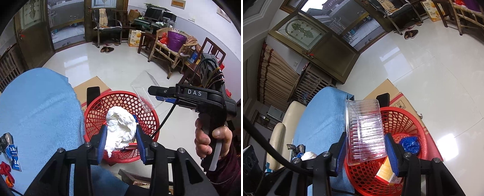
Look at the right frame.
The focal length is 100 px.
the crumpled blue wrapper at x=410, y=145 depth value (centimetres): 21.9
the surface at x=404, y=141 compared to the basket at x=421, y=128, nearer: basket at x=421, y=128
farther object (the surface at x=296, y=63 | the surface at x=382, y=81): surface at x=296, y=63
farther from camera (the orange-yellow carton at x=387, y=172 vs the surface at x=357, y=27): surface at x=357, y=27
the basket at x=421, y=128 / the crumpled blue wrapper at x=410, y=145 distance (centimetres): 7.7
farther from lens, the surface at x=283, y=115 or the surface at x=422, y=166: surface at x=283, y=115
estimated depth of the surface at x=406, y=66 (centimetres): 111.6
